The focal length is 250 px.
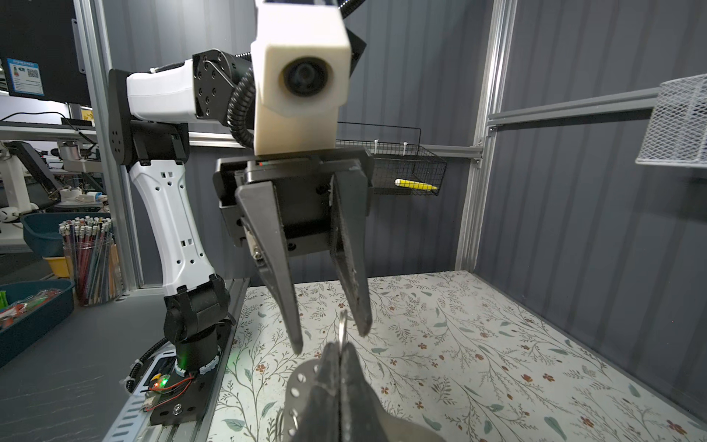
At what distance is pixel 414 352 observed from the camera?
1.587 ft

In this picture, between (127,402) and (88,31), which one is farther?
(88,31)

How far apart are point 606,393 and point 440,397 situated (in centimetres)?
28.3

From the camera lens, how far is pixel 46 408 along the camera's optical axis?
1.169 feet

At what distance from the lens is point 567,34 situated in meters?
0.565

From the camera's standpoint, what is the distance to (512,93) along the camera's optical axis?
70.6 centimetres

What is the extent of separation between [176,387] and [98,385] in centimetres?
13.1

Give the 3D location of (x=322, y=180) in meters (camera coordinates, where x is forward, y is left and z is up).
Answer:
(0.156, 0.012, 0.020)

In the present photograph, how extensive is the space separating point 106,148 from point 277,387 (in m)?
0.641

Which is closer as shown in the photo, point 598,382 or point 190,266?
point 190,266

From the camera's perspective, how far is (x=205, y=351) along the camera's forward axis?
415 mm

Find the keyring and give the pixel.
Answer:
(299, 384)

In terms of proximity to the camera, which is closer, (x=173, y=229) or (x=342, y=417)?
(x=342, y=417)

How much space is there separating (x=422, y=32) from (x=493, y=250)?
64.7 cm

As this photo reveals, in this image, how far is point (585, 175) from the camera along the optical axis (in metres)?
0.543

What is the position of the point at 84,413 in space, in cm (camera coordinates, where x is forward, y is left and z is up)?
(35.3, 36.4, -26.5)

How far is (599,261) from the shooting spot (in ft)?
1.708

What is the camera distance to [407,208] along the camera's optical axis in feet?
2.664
